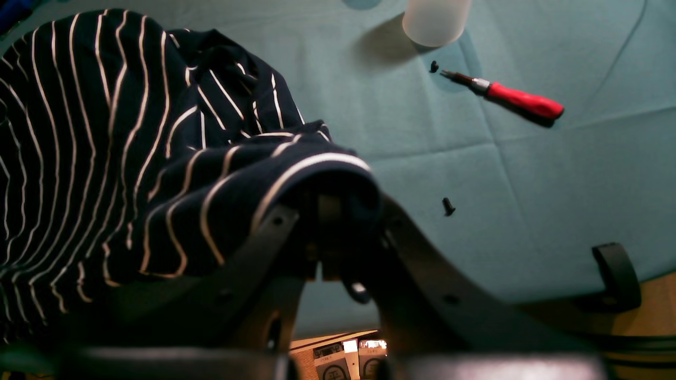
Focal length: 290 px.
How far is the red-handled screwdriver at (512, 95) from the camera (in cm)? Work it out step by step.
Real size ~ 14.2 cm
Edge pixels: (445, 70), (561, 114)
Size in pixels = sqrt((561 - 445)**2 + (114 - 70)**2) = 124 px
Depth = focal length * real size / size in pixels = 290 * 14.2 / 124 = 33.2 cm
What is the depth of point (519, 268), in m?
0.286
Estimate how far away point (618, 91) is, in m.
0.347
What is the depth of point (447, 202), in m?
0.311
